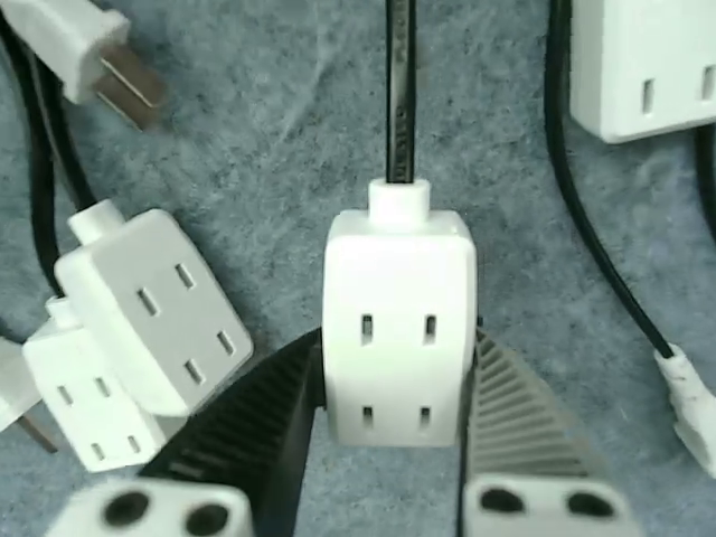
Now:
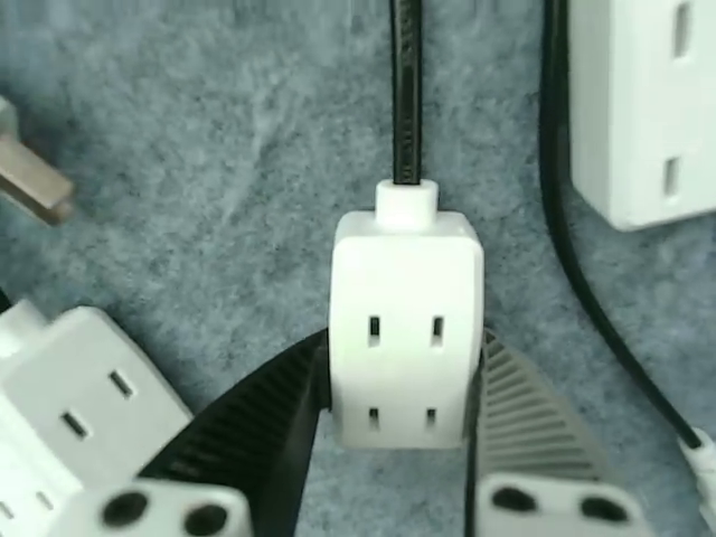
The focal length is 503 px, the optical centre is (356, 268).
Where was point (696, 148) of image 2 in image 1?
[668, 72]
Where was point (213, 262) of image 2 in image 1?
[267, 176]
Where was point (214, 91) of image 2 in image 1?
[284, 25]
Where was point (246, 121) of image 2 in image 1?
[309, 50]
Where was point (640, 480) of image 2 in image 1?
[620, 396]
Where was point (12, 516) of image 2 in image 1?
[71, 402]
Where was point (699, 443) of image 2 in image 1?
[672, 354]
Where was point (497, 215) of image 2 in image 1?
[509, 140]
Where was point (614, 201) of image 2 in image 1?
[604, 119]
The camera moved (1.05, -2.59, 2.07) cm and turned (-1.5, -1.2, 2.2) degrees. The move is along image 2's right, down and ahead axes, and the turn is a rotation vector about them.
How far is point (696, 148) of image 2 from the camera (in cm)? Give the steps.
In image 1: (668, 72)
Lens distortion: small
With the camera's turn undone = (668, 72) rotated by (1.5, 1.2, -2.2) degrees = (678, 42)
Shift in y = 42 - 148 = -106 px
Pixels from centre = 42 - 268 = -226 px
Depth = (focal length × move down - pixels from centre × move ahead) / shift = (503 × (-2.59) - (-226) × 2.07) / (-106) = (-1302.77 - (-467.82)) / (-106) = -834.95 / (-106) = 7.9 cm
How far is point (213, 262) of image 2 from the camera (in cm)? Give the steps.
In image 1: (267, 176)
Lens distortion: small
With the camera's turn undone = (267, 176) rotated by (1.5, 1.2, -2.2) degrees = (274, 166)
Shift in y = 166 - 262 = -96 px
Pixels from centre = 166 - 268 = -102 px
Depth = (focal length × move down - pixels from centre × move ahead) / shift = (503 × (-2.59) - (-102) × 2.07) / (-96) = (-1302.77 - (-211.14)) / (-96) = -1091.63 / (-96) = 11.4 cm
